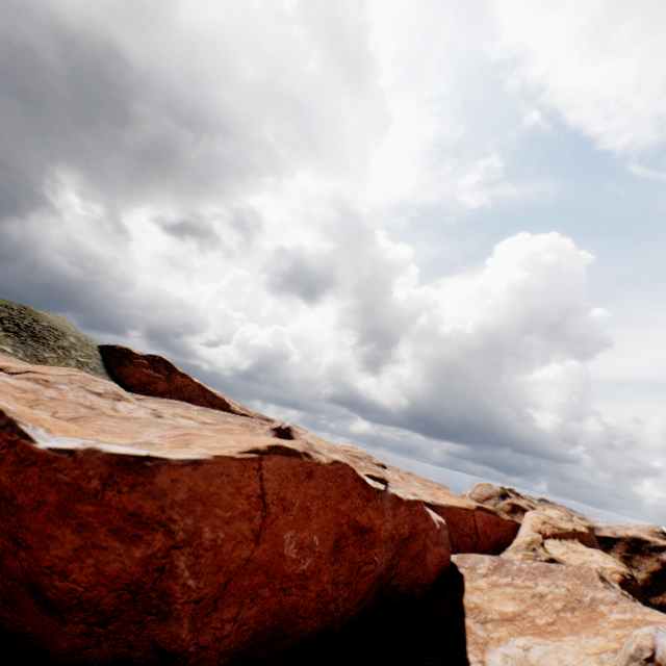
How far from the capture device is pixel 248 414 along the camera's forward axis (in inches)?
2431

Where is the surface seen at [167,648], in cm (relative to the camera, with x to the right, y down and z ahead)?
(-556, 1058, 1116)

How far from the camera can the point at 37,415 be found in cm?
1109

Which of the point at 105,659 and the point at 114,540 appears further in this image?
the point at 105,659

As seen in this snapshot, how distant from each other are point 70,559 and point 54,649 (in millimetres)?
3800

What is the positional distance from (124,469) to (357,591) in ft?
46.1

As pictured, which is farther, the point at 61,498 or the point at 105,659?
the point at 105,659

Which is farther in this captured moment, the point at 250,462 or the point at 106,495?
the point at 250,462

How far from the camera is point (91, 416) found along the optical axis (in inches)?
658

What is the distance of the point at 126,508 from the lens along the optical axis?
996 cm

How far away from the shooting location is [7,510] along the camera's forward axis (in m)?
9.66

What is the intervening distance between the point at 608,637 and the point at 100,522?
22389 mm

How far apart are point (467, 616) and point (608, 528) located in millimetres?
37347

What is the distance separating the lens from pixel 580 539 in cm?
3516

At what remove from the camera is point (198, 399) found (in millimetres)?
55625

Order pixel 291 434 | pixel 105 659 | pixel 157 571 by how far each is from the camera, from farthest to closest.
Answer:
pixel 291 434
pixel 105 659
pixel 157 571

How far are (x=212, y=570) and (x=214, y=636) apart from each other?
292cm

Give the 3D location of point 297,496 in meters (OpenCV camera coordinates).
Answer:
(-1.44, 6.59, 13.40)

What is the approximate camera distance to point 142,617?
10742 mm

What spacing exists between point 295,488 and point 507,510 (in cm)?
4794

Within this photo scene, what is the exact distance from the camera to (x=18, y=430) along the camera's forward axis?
9.77m

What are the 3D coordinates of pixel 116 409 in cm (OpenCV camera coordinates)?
(-1262, 445, 1938)

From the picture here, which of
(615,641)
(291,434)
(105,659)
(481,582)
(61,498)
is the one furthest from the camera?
(291,434)
